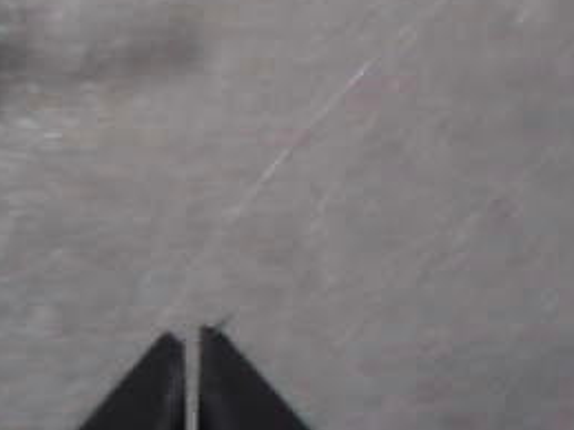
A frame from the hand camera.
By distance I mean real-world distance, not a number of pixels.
Query: Next, the distance between the spot at pixel 419,34 and the spot at pixel 162,369.
Result: Straight line: 327 mm.
Query: Does the gap between the lens and the spot at pixel 94,344 exceed 100 mm?
Result: yes
Query: Depth of the spot at pixel 404,87 from the viewer?
Result: The spot at pixel 404,87 sits about 386 mm away.
Query: checking depth order, the spot at pixel 419,34 or the spot at pixel 109,313 nearer the camera?
Result: The spot at pixel 109,313, I think.
Query: In terms of depth, which comes first from the camera: the spot at pixel 109,21 or the spot at pixel 162,369?
Result: The spot at pixel 162,369 is nearer.
Query: Camera-to-spot at pixel 32,375 range?
Result: It's roughly 286 mm from the lens.
